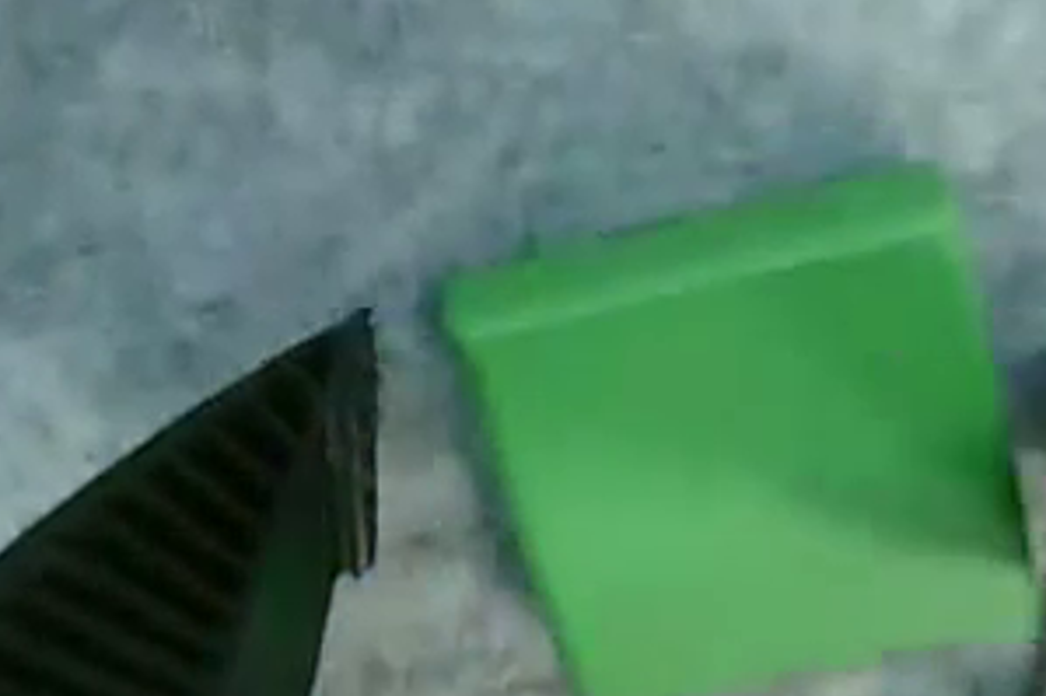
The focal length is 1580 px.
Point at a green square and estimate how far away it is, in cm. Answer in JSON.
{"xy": [739, 403], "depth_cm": 10.4}
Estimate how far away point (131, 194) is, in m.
0.11
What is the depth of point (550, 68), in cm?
10.5
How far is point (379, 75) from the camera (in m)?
0.11
